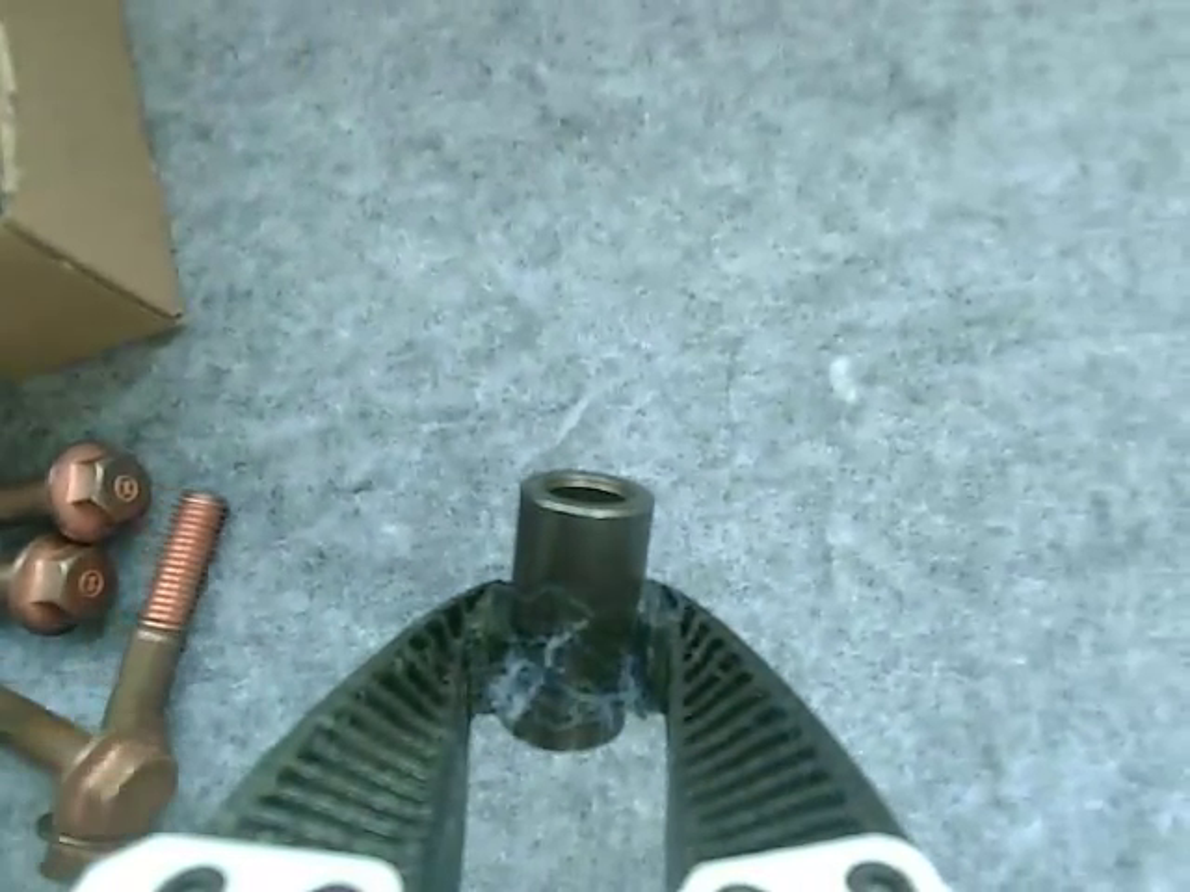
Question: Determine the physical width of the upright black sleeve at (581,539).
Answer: 2.1 centimetres

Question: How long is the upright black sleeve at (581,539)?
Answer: 3.7 centimetres

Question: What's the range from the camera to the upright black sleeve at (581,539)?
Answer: 10.6 centimetres

